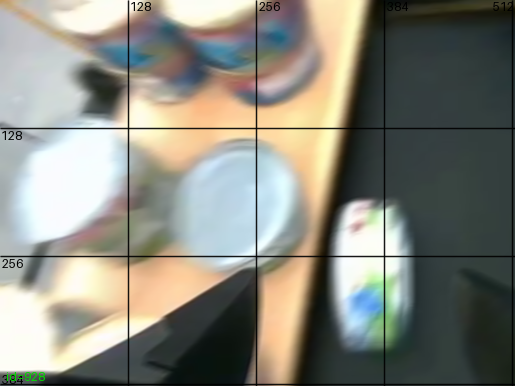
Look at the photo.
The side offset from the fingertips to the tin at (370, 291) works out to 0.015 m right.
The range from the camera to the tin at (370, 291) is 0.208 m.
